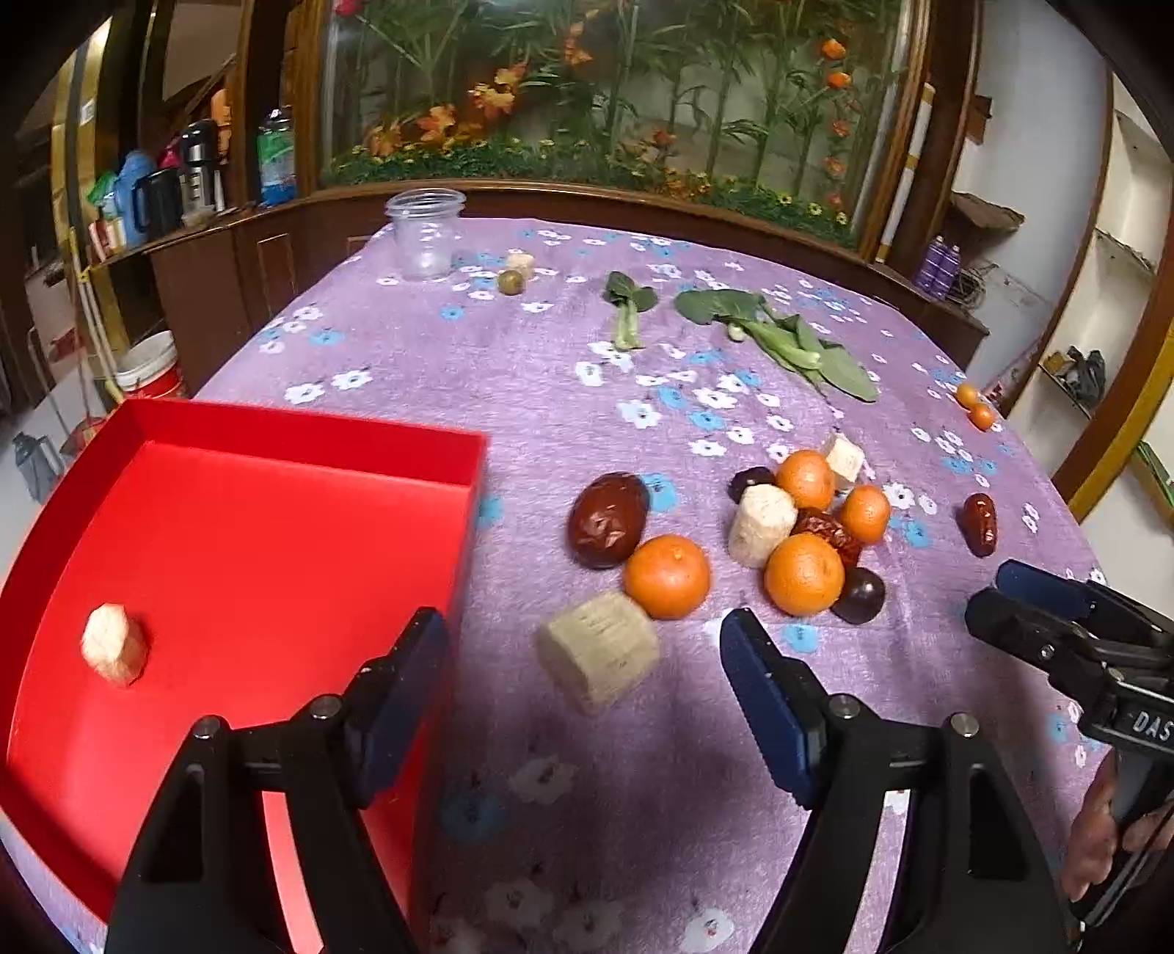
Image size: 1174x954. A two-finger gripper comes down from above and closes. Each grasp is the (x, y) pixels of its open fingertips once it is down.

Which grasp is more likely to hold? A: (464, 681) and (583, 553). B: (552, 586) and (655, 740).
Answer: B

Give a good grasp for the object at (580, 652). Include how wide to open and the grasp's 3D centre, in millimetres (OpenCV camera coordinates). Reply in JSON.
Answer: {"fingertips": [[533, 589], [668, 739]], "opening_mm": 75, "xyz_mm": [4, 59, 152]}

